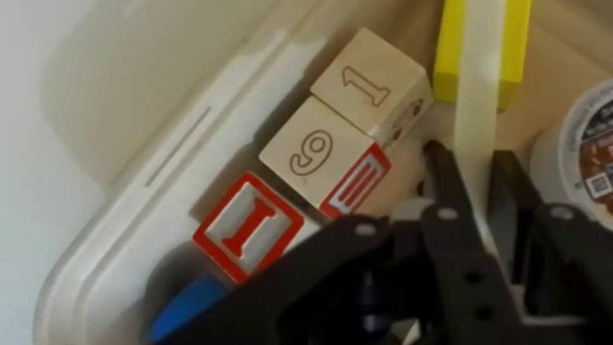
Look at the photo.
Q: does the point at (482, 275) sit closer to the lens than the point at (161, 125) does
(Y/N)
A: Y
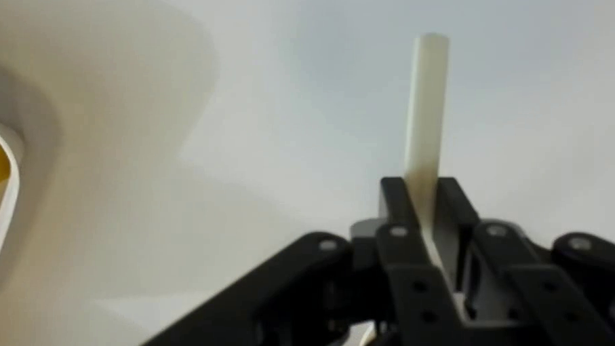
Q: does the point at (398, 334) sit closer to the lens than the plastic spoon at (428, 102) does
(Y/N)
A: Y
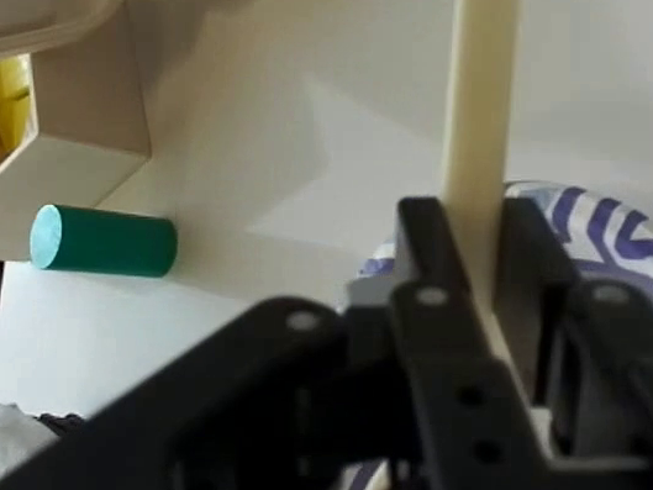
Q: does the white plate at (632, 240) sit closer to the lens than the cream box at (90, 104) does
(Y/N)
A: Y
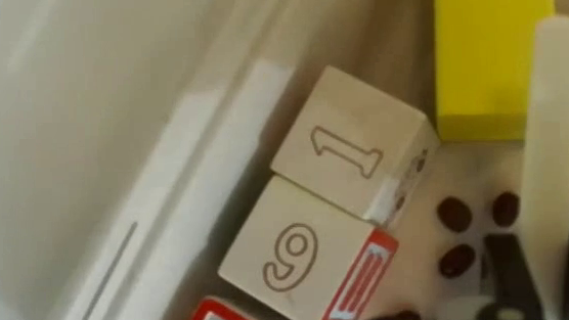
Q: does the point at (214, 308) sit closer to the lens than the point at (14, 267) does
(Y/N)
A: Y
